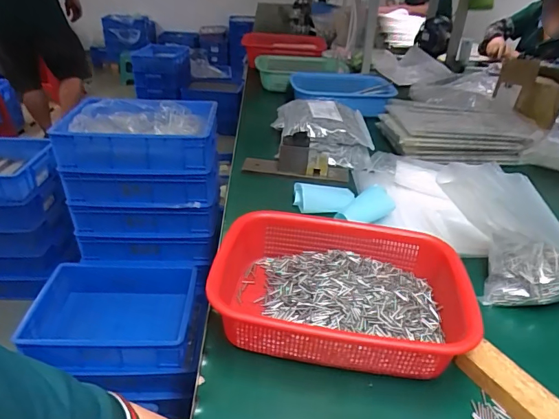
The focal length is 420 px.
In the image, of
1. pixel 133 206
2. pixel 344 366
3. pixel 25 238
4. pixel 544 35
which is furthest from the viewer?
pixel 544 35

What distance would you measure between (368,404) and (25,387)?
310mm

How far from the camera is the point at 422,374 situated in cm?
43.5

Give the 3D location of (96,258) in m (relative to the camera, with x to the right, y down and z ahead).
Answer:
(-0.545, 0.146, 1.246)

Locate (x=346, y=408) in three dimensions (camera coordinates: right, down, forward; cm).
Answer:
(6.7, 19.8, 41.8)

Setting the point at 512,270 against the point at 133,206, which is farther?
the point at 133,206

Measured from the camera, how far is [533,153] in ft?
3.034

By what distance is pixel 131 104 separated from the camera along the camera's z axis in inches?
49.53

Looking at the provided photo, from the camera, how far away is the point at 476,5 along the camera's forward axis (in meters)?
1.368

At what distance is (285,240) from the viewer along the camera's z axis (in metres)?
0.588

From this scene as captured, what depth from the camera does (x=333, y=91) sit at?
117.0cm

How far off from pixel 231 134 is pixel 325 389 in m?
2.356

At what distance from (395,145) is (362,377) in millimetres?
621

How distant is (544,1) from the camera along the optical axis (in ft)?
5.204

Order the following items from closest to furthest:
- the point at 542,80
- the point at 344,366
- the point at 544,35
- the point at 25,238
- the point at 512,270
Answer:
the point at 344,366
the point at 512,270
the point at 542,80
the point at 25,238
the point at 544,35

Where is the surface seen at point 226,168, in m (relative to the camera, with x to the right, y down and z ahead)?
(-0.284, -0.220, 2.256)

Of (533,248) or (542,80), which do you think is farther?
(542,80)

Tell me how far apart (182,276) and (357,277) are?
844mm

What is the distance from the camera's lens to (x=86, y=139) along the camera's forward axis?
1047 millimetres

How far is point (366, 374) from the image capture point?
44.8 cm

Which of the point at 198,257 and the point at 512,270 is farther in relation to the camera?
the point at 198,257

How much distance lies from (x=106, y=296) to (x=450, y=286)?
1052 millimetres

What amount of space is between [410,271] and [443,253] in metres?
0.055
